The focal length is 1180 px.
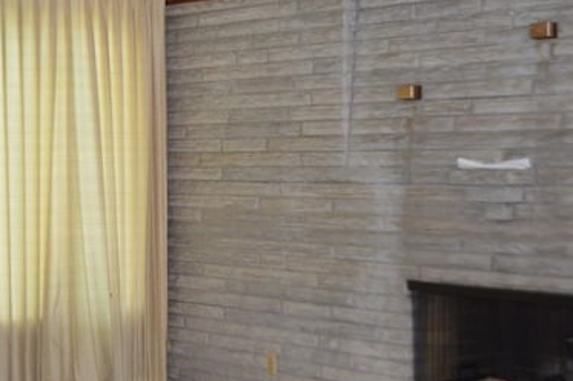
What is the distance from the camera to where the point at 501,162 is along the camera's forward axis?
4844mm

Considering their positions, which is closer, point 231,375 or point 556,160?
point 556,160

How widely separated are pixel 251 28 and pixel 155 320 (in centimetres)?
160

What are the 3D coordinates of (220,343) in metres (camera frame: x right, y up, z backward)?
(-0.34, -0.79, -6.05)

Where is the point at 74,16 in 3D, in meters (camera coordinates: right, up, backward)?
(-1.05, 0.86, -5.85)

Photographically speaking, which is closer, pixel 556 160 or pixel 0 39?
pixel 556 160

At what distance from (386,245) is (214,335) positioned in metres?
1.24

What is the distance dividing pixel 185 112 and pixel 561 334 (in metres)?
2.39

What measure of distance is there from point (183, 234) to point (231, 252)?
37 cm

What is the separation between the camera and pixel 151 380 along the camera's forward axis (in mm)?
6186

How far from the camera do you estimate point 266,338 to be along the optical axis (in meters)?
5.81

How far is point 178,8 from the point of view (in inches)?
244

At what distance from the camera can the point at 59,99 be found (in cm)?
579

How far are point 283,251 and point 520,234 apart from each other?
1.34 meters

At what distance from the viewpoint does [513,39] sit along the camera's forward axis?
15.8 feet

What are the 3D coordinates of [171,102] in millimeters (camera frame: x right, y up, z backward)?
(-611, 468, -6269)

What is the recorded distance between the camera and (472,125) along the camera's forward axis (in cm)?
496

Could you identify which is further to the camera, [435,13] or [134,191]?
[134,191]

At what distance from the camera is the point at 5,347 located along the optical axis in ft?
18.4

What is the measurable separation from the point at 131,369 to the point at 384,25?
2.22 m

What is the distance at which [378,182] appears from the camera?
5.32 meters
